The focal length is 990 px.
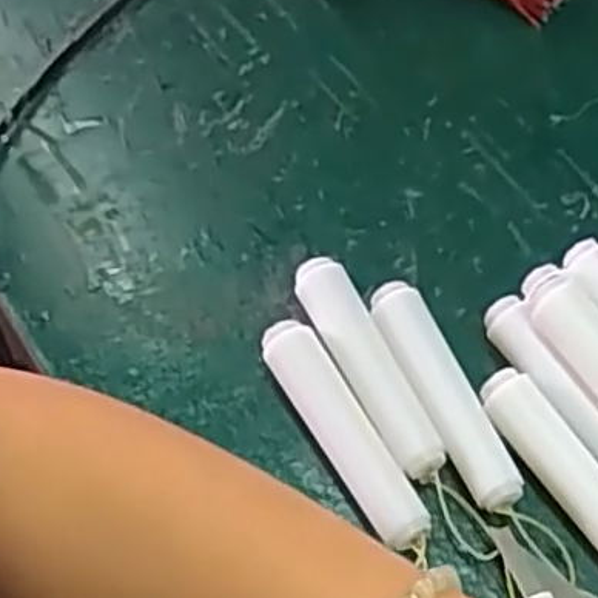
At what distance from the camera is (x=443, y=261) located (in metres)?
0.38

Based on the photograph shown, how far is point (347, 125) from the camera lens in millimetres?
429

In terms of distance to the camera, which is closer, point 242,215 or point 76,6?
point 242,215

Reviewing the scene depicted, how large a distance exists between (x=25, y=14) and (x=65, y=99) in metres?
0.06

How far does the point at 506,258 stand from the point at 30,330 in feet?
0.59

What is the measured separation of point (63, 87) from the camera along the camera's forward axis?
45.5 centimetres

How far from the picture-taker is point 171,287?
39.1 cm

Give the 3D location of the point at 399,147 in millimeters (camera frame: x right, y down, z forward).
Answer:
(43, -63, 418)

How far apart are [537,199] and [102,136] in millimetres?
185

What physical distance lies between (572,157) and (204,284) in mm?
159

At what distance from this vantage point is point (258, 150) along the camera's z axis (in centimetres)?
42.4

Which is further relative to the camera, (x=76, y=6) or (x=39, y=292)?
(x=76, y=6)

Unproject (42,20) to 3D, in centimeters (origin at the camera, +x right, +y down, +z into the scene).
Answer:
(-11.6, -12.7, 48.4)

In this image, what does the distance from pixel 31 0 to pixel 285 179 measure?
169 mm

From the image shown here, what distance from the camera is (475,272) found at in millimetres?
378

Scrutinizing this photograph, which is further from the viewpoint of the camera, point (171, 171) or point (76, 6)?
point (76, 6)

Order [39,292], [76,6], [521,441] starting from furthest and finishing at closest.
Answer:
[76,6] > [39,292] > [521,441]

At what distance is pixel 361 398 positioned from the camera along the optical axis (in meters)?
0.34

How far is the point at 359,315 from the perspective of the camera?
35.7cm

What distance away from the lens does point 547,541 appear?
12.30 inches

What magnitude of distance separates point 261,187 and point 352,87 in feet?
0.21

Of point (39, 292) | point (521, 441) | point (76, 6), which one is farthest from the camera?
point (76, 6)

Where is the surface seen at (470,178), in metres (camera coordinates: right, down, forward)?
(0.071, -0.049, 0.403)
